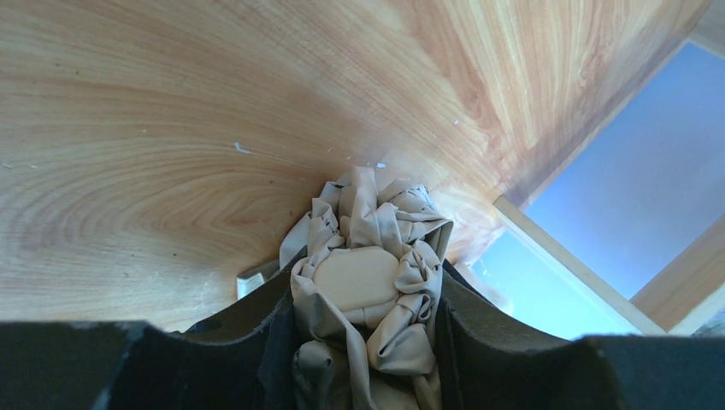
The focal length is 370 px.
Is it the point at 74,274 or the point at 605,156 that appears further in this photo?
the point at 605,156

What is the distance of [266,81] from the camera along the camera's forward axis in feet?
0.318

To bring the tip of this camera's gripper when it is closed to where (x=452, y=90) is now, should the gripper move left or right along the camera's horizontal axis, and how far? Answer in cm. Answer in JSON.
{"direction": "right", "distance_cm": 4.0}

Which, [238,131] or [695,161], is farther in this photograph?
[695,161]

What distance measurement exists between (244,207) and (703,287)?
0.452 metres

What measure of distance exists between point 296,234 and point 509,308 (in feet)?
1.452

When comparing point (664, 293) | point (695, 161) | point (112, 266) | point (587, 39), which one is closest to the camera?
point (112, 266)

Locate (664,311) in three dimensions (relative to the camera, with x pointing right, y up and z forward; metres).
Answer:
(0.315, -0.109, 0.389)

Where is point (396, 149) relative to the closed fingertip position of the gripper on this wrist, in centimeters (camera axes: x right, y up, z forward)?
(1.4, 4.5, 2.3)

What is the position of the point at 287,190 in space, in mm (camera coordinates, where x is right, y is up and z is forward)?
(-30, 7, 136)

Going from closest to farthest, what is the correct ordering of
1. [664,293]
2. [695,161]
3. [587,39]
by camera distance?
[587,39]
[664,293]
[695,161]

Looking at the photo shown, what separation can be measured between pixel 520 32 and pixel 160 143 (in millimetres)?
165

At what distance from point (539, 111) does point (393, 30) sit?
0.218 m

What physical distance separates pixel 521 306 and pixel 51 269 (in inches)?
30.32

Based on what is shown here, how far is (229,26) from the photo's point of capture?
80mm

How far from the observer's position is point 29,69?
62 millimetres

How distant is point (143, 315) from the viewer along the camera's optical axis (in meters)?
0.131

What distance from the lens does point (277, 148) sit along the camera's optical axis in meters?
0.118

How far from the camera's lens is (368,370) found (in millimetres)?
96

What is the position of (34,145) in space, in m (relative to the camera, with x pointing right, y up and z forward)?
(-0.065, 0.012, 0.070)

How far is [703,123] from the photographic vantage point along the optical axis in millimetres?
617

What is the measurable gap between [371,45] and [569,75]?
0.231 meters

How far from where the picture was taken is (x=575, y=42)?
0.236 m

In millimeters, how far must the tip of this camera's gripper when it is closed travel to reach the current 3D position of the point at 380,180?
46

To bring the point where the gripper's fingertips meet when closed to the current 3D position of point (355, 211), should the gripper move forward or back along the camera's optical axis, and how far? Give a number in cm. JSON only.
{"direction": "back", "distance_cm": 2.5}

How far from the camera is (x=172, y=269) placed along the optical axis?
0.406 ft
